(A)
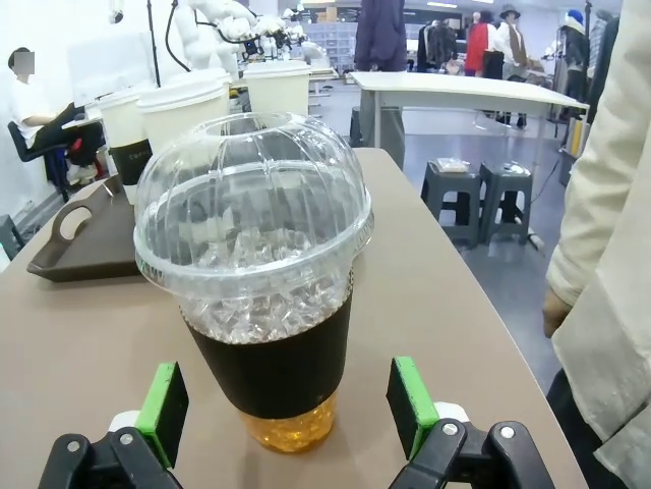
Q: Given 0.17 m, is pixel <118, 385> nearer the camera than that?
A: No
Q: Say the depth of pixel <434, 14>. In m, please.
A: 5.213
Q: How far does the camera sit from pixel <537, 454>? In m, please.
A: 0.071
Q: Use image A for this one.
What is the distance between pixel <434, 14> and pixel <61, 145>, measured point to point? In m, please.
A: 5.887
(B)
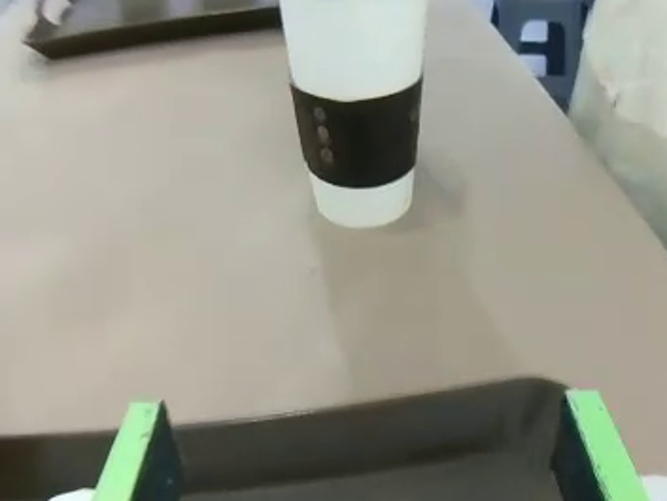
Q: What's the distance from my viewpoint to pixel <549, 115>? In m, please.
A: 0.502
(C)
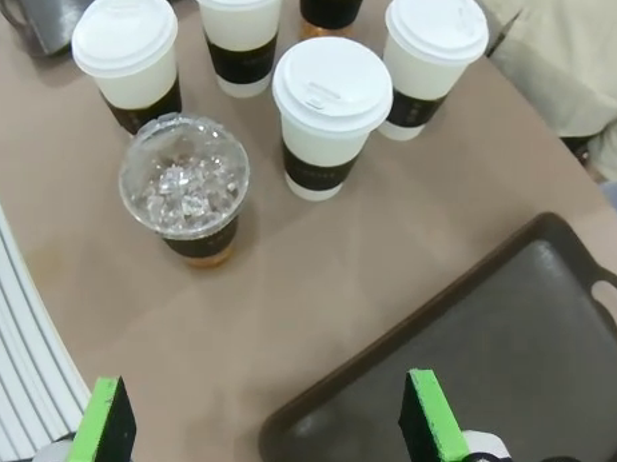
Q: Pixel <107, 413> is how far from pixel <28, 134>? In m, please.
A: 0.501
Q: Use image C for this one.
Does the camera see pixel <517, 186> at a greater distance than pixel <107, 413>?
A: Yes
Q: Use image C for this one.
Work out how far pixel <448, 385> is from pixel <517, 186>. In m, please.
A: 0.238
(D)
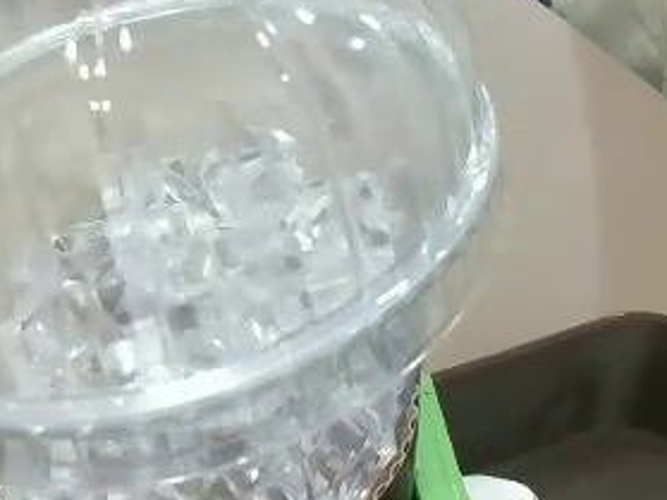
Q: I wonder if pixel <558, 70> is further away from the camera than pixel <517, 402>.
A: Yes
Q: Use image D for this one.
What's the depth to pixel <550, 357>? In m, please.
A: 0.239
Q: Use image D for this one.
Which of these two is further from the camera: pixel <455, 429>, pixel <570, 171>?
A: pixel <570, 171>
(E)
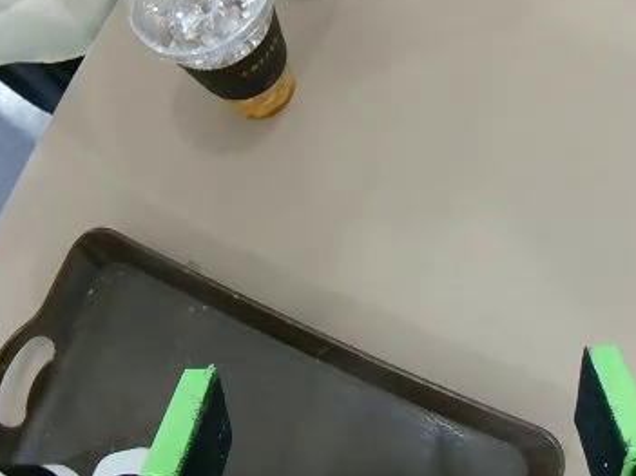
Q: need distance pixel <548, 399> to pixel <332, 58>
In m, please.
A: 0.305
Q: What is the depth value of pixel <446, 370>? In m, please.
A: 0.447
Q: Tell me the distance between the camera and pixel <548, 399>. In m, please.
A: 0.430
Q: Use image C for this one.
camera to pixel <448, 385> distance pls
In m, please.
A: 0.433
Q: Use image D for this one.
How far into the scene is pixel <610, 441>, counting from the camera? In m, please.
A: 0.241
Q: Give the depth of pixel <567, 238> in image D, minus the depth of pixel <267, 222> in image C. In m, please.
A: -0.154
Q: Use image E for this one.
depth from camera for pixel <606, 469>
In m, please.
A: 0.110
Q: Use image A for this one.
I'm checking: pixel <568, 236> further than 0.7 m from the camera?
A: No
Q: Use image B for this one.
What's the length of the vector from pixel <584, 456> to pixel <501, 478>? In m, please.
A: 0.177
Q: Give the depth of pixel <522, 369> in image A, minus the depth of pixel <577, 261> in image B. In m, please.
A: -0.140
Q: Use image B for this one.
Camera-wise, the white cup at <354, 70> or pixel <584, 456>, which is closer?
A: pixel <584, 456>
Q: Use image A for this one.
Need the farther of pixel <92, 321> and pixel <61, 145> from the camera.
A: pixel <61, 145>
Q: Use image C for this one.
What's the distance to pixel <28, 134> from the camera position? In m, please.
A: 0.491
